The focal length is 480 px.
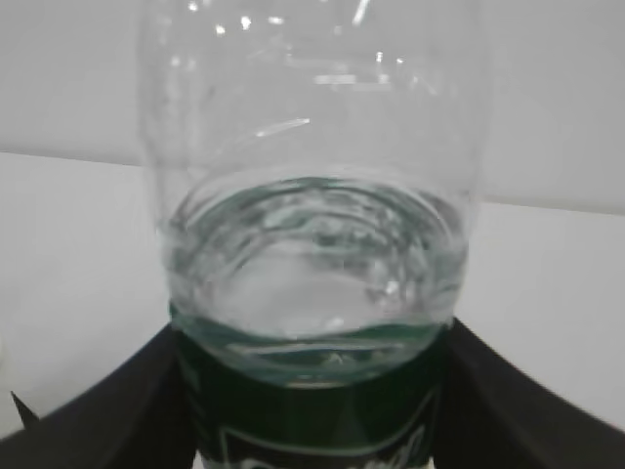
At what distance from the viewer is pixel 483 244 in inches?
18.35

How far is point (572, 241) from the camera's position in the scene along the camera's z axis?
46.4 centimetres

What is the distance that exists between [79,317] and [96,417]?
0.370m

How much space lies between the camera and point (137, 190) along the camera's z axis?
608 millimetres

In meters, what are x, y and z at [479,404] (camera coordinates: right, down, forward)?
(0.026, 0.029, 0.076)

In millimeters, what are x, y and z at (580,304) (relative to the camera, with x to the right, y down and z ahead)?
(211, 69, 384)

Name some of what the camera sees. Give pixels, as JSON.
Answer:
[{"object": "bottle", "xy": [313, 284]}]

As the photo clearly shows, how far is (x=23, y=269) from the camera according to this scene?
46.6 centimetres

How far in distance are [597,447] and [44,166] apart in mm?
758

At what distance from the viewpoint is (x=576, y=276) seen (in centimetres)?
41.7

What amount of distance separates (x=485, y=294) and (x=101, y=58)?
533 mm

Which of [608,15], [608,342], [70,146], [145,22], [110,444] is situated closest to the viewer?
[110,444]

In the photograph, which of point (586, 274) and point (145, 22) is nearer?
point (586, 274)

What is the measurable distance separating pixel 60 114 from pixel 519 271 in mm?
619

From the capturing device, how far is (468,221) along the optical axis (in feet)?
1.633

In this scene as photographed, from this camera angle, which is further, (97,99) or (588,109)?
(97,99)

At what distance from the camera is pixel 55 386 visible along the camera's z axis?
33.6 centimetres

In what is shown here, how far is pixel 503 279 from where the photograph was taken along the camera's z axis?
41.7 cm
